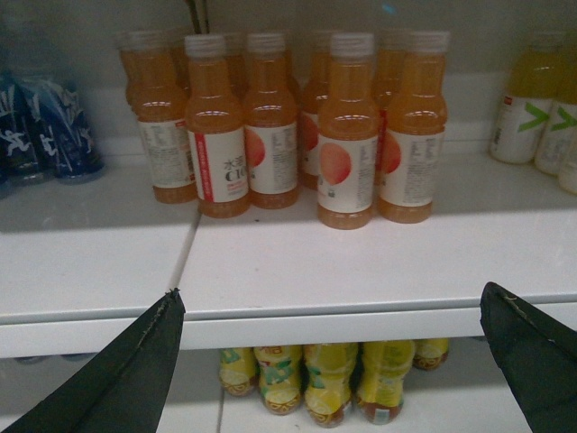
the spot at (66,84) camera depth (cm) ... 46.9
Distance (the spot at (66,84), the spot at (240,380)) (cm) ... 46.9
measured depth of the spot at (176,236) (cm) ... 40.0
